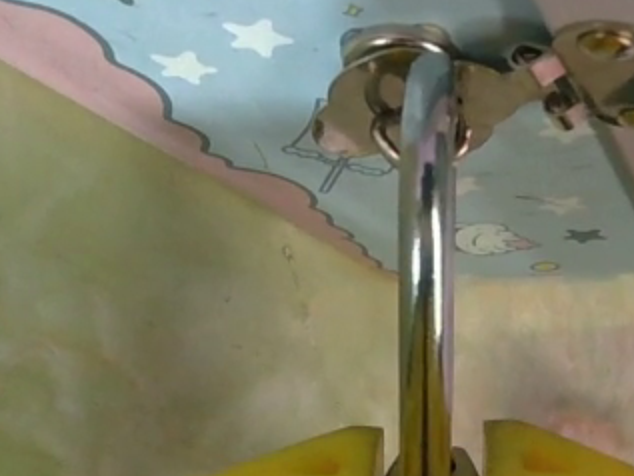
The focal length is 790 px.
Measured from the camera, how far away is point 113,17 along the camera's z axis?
0.078 metres

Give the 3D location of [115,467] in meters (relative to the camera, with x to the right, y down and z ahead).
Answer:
(-0.024, 0.028, 0.103)

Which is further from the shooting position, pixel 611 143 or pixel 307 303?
pixel 307 303

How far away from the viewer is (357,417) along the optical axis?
151 millimetres

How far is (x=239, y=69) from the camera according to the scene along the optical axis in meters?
0.085

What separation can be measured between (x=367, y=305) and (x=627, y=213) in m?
0.056

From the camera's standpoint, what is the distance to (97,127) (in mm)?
101

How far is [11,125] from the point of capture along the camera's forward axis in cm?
9.1

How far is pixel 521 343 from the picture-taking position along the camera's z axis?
9.09 inches

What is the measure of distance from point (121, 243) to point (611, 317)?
0.274 m

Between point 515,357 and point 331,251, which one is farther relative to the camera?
point 515,357

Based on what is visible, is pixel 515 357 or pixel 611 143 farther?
pixel 515 357

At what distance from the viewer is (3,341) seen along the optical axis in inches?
3.55

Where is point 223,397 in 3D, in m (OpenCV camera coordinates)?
(-0.013, 0.023, 0.120)

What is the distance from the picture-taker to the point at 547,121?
0.292 feet

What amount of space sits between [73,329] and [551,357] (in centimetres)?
19.1

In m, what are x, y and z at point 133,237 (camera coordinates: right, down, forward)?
(-0.023, 0.000, 0.106)

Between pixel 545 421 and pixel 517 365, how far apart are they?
0.032m

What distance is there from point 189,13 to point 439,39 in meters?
0.024

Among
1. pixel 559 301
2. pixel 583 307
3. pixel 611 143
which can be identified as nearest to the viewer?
pixel 611 143

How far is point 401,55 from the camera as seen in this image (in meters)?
0.073

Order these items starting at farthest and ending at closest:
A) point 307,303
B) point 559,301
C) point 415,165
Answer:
point 559,301 > point 307,303 > point 415,165

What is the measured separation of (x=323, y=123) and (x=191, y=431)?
4.9 centimetres
